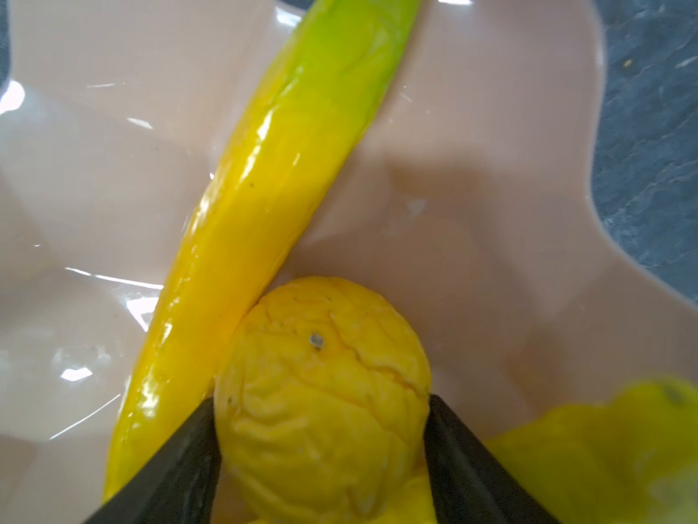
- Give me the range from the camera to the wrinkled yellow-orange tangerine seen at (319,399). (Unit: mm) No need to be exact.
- The wrinkled yellow-orange tangerine seen at (319,399) appears at a camera distance of 74 mm.
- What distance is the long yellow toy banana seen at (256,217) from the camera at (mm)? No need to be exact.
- The range from the camera to the long yellow toy banana seen at (256,217) is 80 mm.
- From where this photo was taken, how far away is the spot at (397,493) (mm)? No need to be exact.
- In this image, the depth of the spot at (397,493) is roughly 82 mm.
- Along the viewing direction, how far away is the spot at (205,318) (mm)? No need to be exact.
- The distance between the lens and the spot at (205,318) is 86 mm.
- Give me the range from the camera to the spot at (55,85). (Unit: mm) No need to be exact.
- From the viewpoint of this photo, the spot at (55,85) is 75 mm away.
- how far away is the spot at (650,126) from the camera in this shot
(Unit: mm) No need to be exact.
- The distance from the camera to the spot at (650,126) is 134 mm.
